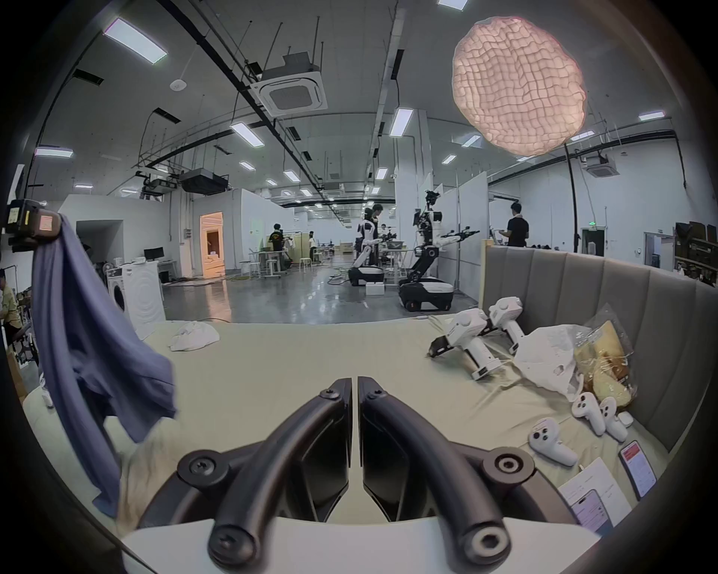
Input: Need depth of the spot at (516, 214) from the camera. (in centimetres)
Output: 311.5 centimetres
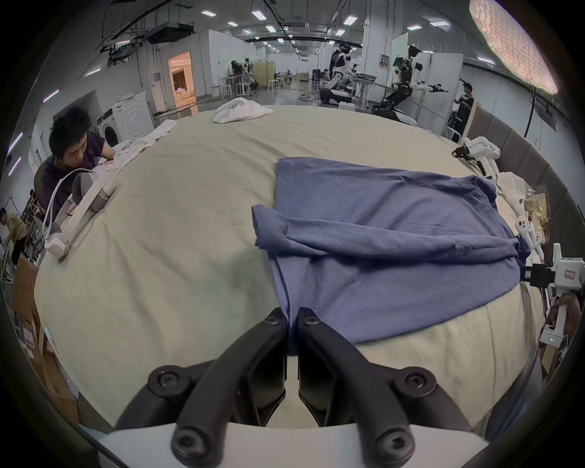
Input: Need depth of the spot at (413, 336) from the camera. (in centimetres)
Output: 12.5 centimetres
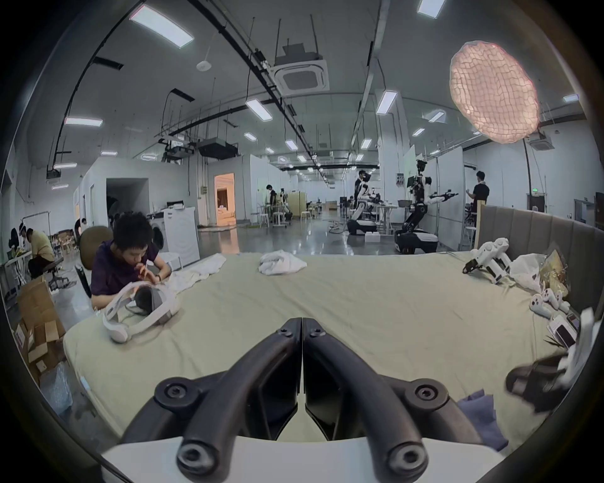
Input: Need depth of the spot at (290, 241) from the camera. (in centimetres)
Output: 387.6 centimetres
